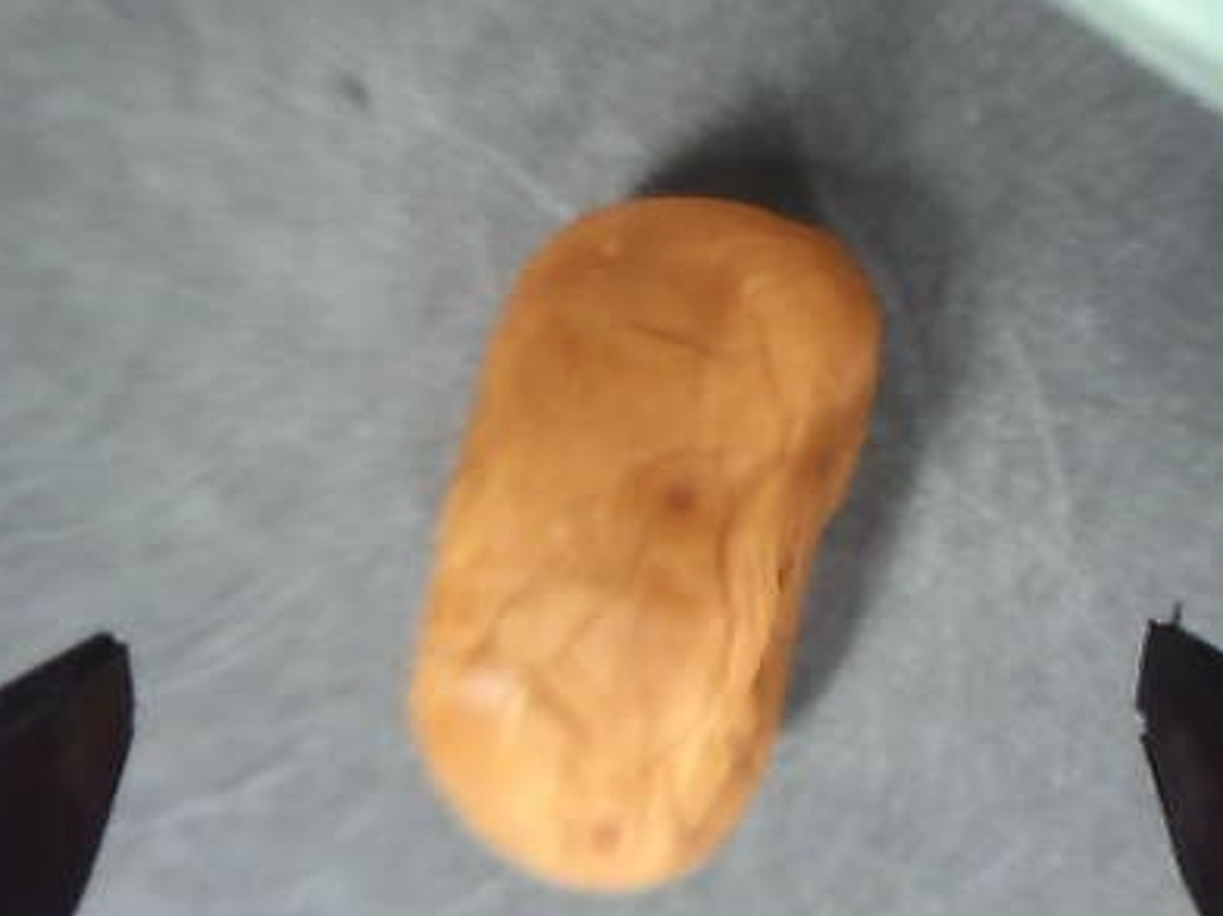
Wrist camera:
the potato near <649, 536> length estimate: 8.6 centimeters
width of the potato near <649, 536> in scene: 4.5 centimeters
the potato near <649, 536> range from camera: 16.3 centimeters
